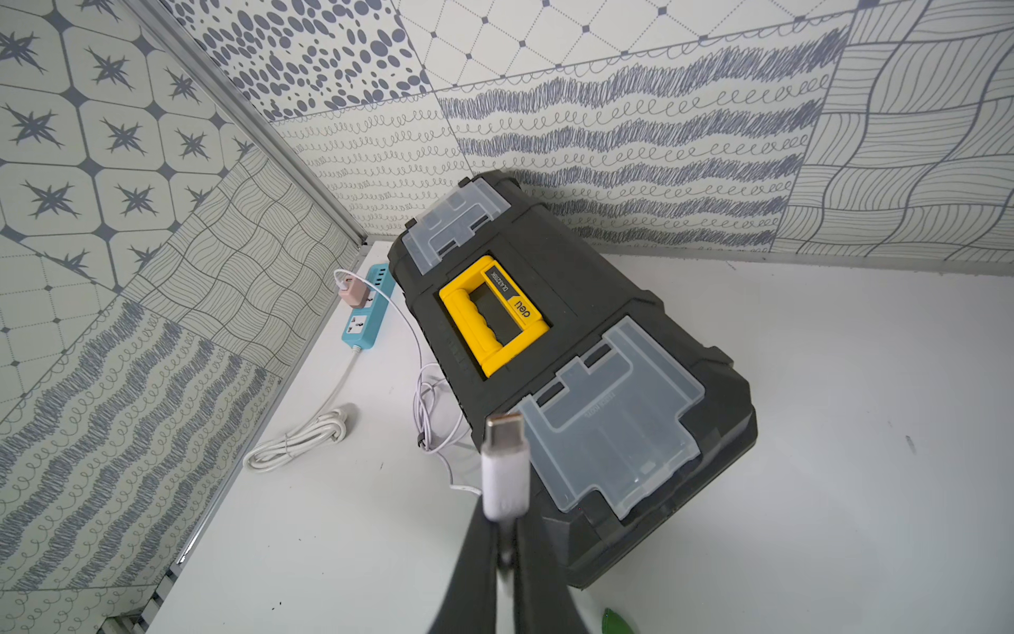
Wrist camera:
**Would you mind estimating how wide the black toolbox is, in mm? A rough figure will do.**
Roughly 185 mm

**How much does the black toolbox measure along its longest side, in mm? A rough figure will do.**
Roughly 393 mm

